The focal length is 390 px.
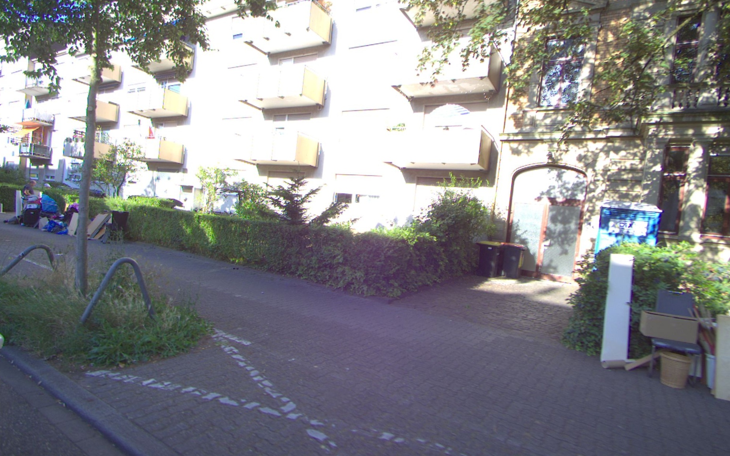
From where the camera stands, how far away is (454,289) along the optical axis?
370 inches

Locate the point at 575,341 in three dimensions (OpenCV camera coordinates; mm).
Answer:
(2985, 1549, 5443)

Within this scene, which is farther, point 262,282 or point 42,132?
point 42,132

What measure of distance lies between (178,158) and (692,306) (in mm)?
24163

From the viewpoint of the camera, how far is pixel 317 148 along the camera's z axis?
17682 mm

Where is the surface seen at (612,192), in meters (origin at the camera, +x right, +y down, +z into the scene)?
(7.37, -1.02, 11.54)

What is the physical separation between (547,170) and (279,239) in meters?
9.30

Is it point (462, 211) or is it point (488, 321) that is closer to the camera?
point (488, 321)

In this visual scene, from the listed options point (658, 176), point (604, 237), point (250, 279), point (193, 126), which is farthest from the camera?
point (193, 126)

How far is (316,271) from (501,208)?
7.83m

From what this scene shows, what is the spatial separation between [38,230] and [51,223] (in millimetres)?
528

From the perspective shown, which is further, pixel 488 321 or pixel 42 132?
pixel 42 132

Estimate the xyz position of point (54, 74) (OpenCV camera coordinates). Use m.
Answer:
(-4.26, -2.02, 5.40)

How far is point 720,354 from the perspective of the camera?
165 inches

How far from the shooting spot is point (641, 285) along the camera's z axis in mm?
5455

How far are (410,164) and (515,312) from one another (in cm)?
810

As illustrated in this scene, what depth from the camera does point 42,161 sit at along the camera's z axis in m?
34.5

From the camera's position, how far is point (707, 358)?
4563 mm

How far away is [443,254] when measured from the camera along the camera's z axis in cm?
1004

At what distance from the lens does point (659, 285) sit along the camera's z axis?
516cm

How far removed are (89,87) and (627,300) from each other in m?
7.44

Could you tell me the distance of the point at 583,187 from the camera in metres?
12.4

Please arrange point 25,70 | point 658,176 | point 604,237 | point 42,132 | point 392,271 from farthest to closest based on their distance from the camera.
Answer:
point 42,132 > point 658,176 > point 604,237 > point 392,271 > point 25,70
